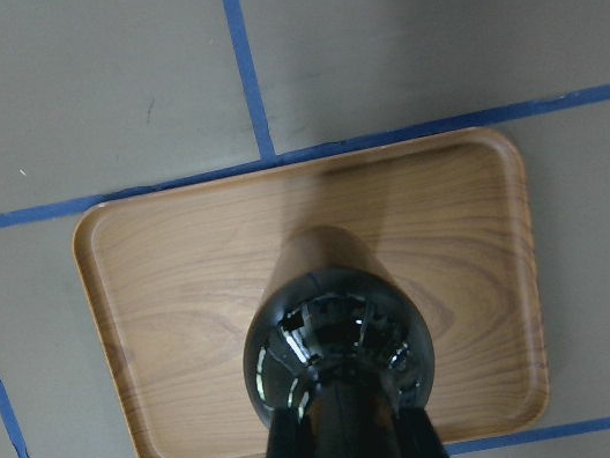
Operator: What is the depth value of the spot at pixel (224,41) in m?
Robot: 0.353
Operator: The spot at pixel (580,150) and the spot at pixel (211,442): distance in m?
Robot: 0.339
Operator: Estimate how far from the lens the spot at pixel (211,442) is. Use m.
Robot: 0.410
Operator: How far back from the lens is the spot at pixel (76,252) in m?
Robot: 0.377
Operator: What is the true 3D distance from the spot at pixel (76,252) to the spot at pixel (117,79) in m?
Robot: 0.123
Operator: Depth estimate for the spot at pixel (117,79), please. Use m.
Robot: 0.360
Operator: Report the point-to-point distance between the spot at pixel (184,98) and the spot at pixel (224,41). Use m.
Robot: 0.046
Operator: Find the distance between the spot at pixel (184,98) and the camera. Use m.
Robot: 0.361
